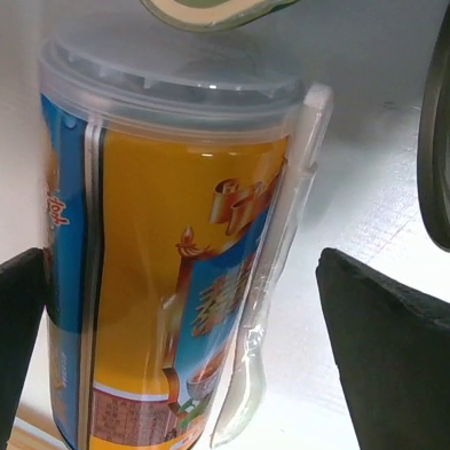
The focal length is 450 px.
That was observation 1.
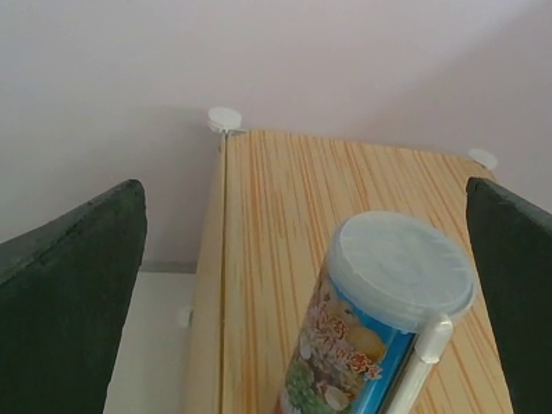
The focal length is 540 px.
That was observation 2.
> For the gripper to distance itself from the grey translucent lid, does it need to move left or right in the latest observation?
left
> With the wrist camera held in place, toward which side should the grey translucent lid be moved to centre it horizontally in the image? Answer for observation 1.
right
